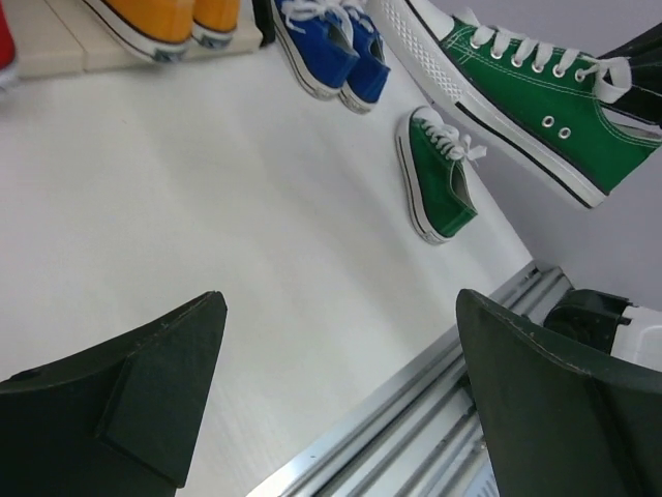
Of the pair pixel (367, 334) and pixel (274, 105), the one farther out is pixel (274, 105).
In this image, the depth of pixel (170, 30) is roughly 36.7 centimetres.
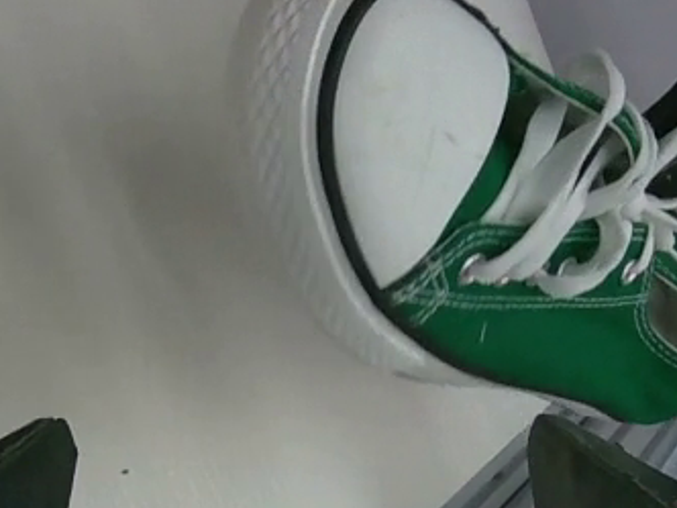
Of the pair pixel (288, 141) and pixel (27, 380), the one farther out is pixel (27, 380).
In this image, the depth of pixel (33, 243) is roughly 27.5 centimetres.
